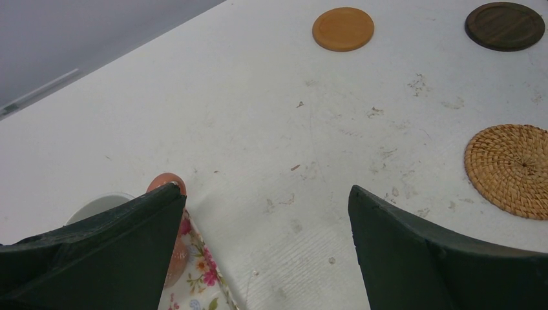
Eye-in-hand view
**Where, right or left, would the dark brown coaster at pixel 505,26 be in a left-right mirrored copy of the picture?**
Left.

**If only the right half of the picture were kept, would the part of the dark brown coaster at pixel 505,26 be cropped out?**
No.

